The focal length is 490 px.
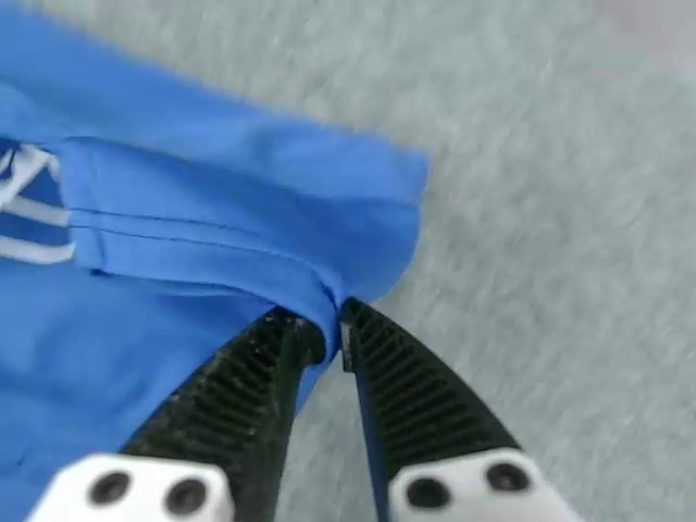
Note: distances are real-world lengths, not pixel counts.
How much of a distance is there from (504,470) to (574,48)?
33.2 cm

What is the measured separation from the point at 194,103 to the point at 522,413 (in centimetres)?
27.5

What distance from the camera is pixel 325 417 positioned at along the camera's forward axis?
28.3cm

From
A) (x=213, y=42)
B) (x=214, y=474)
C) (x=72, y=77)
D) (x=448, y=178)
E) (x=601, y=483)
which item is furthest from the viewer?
(x=601, y=483)

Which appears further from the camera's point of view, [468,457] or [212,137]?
[212,137]

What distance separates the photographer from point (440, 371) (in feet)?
0.34

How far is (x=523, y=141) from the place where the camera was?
321 mm

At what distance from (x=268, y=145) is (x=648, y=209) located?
282 mm

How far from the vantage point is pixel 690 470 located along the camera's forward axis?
378mm

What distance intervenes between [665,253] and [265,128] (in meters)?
0.30

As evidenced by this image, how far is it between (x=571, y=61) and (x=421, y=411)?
31.7 cm

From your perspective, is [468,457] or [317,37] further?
[317,37]

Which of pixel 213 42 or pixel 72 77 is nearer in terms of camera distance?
pixel 72 77

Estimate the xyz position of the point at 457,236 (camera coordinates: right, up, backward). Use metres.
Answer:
(0.072, 0.011, -0.308)

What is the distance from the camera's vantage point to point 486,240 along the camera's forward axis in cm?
31.5

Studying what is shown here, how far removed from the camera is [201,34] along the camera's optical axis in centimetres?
25.7

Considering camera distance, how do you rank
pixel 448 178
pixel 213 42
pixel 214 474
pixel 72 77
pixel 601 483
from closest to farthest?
pixel 214 474 → pixel 72 77 → pixel 213 42 → pixel 448 178 → pixel 601 483

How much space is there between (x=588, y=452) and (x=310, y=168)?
28.0 centimetres

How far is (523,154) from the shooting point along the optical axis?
32.2 centimetres

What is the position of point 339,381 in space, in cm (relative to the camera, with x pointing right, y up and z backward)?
(-0.1, -7.3, -28.5)

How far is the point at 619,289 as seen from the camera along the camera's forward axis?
35.0 cm

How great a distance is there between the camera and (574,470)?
0.34m

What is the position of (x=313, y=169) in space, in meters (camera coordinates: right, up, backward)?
(-0.014, 0.043, -0.248)
